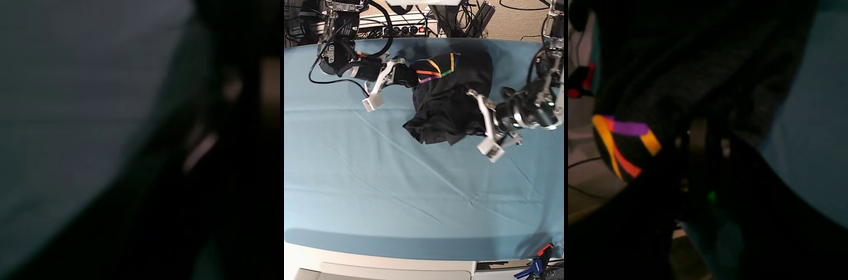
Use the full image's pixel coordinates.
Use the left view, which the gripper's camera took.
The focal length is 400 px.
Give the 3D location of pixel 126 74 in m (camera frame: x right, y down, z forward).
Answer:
(-0.005, -0.029, 0.188)

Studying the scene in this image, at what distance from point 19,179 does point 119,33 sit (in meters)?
0.074

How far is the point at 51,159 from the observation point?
18.8 cm

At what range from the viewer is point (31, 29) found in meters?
0.192

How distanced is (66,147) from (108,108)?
0.078 ft

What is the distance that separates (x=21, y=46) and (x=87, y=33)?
0.089ft

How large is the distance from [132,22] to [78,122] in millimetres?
51

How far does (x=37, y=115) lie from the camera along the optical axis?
190mm

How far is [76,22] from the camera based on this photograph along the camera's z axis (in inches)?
7.53

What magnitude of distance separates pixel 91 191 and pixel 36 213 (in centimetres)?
2.2

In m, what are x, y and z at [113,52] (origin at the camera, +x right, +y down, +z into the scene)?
(-0.011, -0.040, 0.189)

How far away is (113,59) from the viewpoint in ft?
0.620

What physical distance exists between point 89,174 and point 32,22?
0.070 m

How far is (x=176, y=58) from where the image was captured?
0.615ft

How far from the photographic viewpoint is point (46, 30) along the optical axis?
0.629 ft

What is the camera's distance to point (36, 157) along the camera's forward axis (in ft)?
0.619

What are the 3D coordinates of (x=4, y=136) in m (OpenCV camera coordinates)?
(-0.052, -0.002, 0.190)

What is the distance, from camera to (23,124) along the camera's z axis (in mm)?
190
